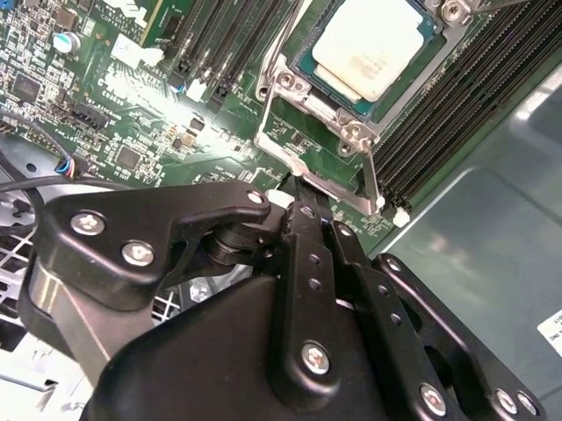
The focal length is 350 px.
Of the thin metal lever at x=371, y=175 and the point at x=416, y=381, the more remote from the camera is the thin metal lever at x=371, y=175.
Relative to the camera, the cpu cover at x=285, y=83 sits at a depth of 17 cm.
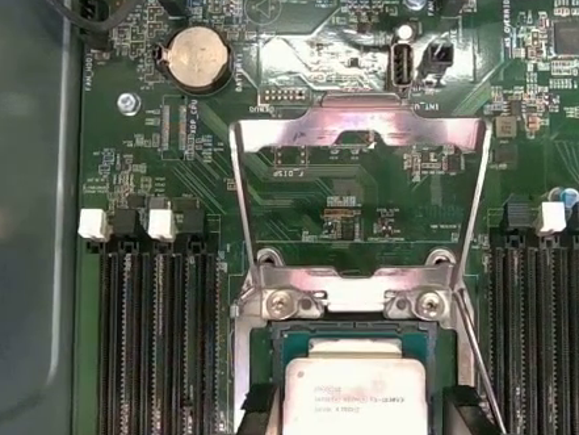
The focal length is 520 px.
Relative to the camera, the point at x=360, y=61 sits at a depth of 17 cm.
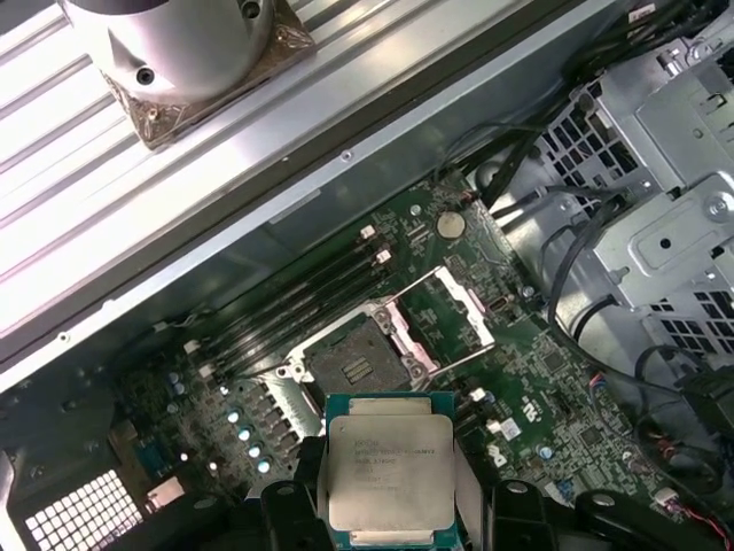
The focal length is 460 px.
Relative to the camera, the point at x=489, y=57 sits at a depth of 19 cm.
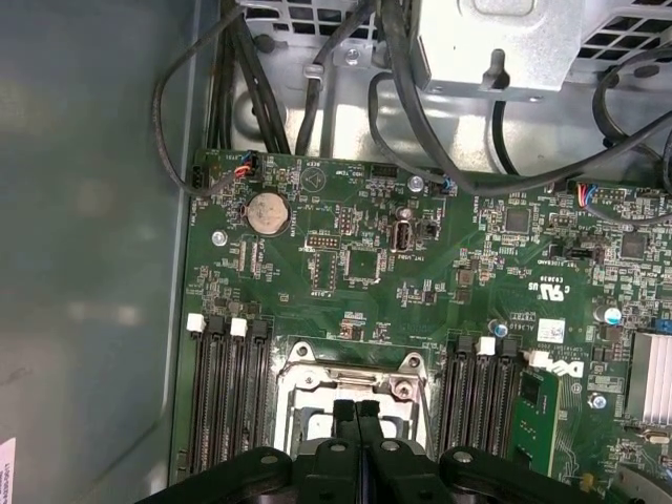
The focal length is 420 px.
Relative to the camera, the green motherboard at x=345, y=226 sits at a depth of 21 cm.
